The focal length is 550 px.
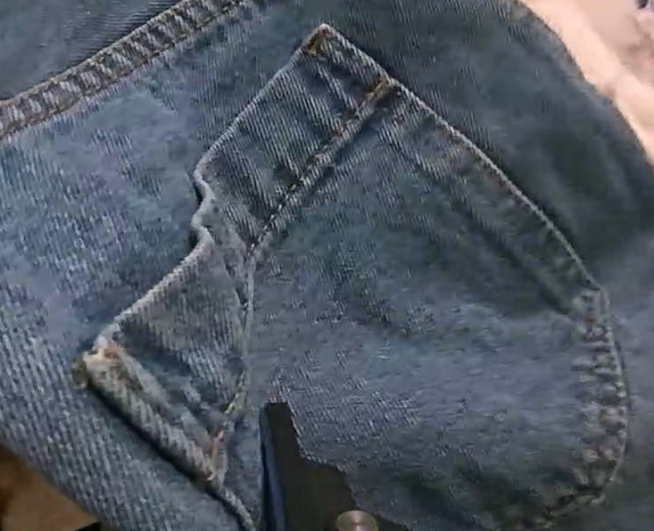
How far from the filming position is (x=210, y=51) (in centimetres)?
12.6

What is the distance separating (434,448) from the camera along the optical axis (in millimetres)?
135

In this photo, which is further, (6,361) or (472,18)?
(472,18)

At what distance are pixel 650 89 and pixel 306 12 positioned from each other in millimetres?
183

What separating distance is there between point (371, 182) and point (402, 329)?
3.9 cm

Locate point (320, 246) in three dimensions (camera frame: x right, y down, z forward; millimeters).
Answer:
(-1, -5, 135)

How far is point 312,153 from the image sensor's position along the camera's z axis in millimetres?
135

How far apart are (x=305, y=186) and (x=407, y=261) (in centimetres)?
3.4

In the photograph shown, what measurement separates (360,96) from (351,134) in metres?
0.01

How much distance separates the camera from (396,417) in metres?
0.13

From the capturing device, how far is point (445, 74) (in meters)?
0.14

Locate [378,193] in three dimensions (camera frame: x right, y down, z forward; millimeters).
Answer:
(14, -19, 142)

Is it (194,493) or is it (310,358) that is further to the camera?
(310,358)

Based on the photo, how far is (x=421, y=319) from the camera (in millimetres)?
144

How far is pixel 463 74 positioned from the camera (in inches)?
5.75

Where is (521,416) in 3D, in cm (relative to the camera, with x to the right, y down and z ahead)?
(5.5, 4.1, 14.2)

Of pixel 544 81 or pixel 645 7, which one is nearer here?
pixel 544 81

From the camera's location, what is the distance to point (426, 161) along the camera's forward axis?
0.14 meters

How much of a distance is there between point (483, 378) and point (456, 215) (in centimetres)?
4.5

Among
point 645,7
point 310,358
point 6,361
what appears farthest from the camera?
point 645,7

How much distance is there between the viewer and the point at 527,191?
15.2cm

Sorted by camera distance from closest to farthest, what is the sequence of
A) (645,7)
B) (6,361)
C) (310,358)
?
(6,361)
(310,358)
(645,7)

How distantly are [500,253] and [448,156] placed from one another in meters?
0.03
